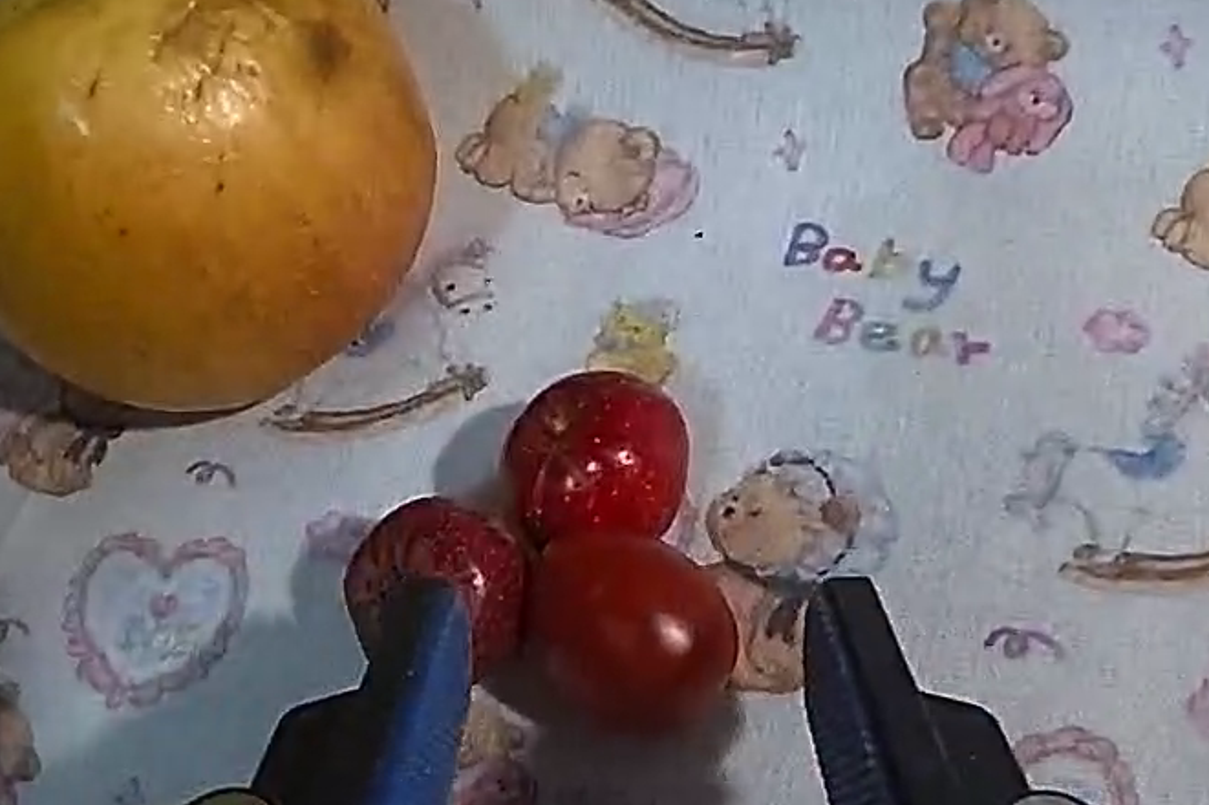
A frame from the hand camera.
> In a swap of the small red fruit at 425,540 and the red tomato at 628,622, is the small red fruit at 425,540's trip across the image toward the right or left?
right
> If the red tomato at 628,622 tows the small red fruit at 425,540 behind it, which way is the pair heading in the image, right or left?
right
